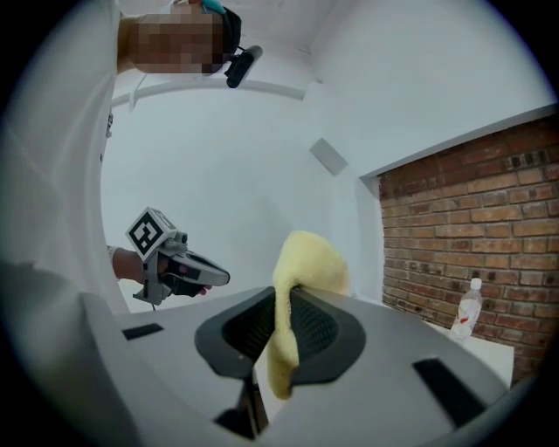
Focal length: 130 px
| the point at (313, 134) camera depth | 74.8 centimeters. |
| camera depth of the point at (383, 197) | 66.4 centimeters. |
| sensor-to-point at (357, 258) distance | 65.6 centimeters. |
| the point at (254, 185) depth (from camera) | 65.9 centimeters. |
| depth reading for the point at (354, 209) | 67.4 centimeters. |
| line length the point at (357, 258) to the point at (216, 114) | 117.5 centimeters. |
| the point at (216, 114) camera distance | 61.7 centimeters. |
